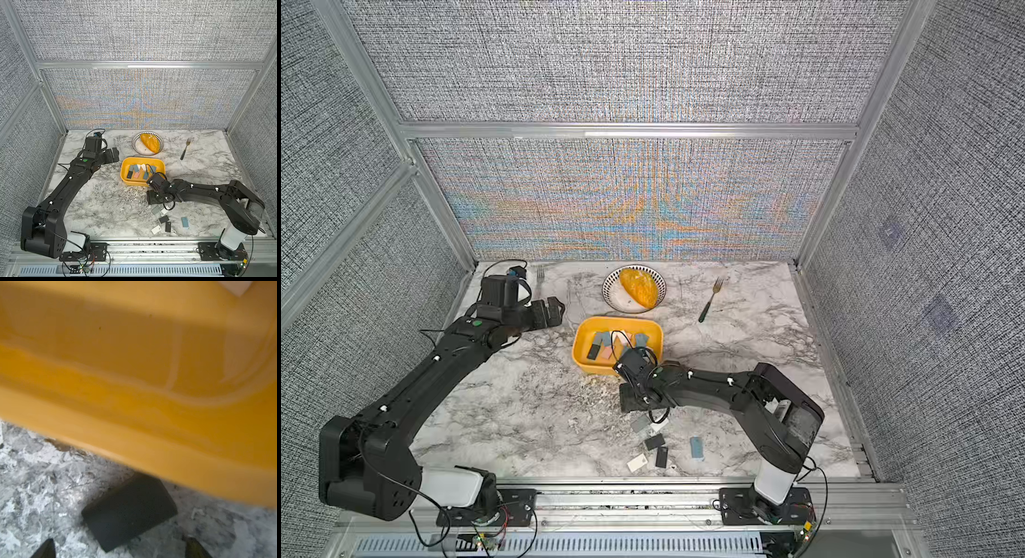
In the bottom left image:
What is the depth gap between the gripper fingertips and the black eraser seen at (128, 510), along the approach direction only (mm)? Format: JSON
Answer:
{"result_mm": 8}
